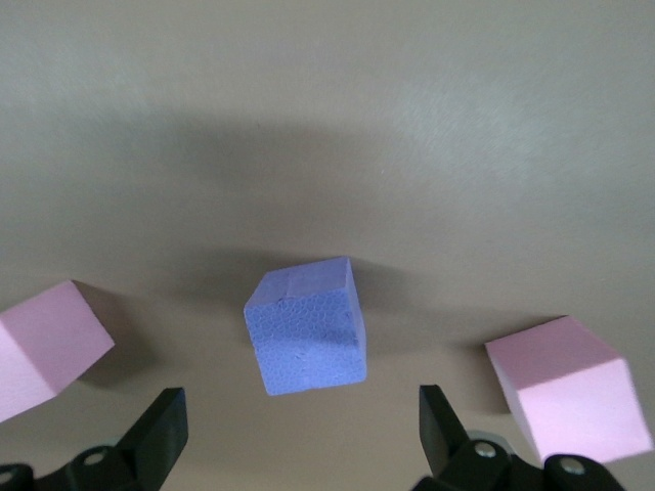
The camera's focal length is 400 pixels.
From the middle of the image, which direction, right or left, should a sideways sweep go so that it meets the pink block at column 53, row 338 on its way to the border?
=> left
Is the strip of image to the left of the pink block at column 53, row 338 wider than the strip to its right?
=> no
